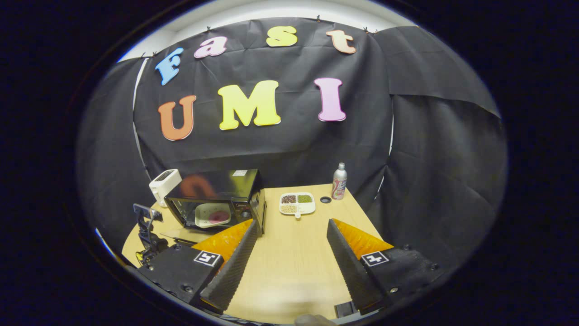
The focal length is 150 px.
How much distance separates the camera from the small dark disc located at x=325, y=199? Maybe 66.5 centimeters.
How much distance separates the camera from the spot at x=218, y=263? Maybe 6.1 centimeters.
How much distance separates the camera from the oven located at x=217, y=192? Maybe 41.4 centimeters.
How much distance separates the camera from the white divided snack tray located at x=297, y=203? Maybe 62.6 centimeters.
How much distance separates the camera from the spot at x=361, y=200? Maybe 97.6 centimeters.
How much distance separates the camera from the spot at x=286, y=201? Maybe 64.7 centimeters.
